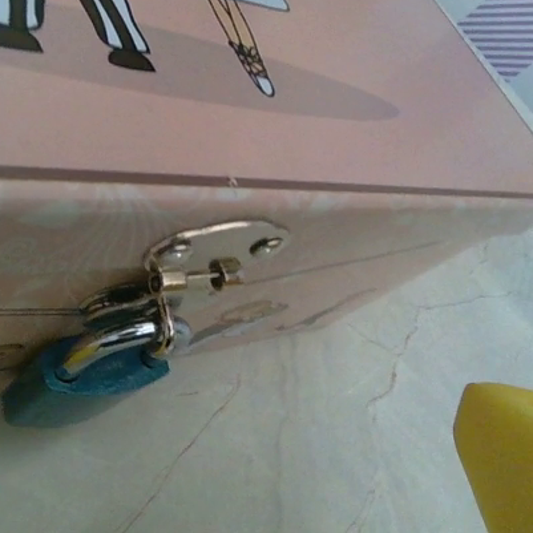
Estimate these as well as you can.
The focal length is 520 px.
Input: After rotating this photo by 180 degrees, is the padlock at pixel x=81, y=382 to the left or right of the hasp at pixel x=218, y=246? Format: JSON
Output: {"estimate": "right"}
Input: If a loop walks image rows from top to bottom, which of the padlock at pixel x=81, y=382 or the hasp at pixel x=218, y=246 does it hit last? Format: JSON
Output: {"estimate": "the padlock"}
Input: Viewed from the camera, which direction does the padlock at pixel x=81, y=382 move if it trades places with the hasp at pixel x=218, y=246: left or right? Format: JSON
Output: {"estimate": "right"}
